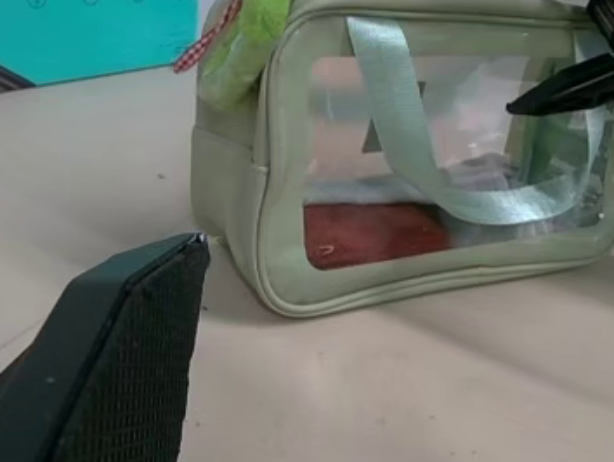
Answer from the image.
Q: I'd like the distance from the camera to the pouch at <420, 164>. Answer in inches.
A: Around 13.7 in.
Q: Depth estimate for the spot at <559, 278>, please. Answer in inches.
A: Around 16.4 in.
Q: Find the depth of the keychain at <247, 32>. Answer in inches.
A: Around 11.7 in.
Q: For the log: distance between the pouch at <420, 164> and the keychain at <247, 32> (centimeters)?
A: Around 11.2 cm.
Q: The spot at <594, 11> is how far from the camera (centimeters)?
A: Around 35.9 cm.
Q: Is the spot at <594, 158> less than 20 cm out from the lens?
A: No.
